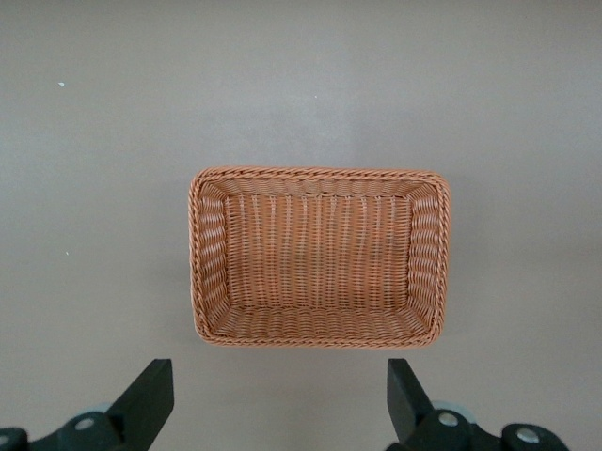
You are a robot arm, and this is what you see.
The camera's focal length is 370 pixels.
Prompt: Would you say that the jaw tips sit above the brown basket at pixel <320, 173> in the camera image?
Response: No.

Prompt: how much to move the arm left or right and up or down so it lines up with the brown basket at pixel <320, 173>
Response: 3.1 centimeters right / 10.7 centimeters up.

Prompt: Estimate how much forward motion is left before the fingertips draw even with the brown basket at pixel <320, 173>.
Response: 31.7 centimeters.

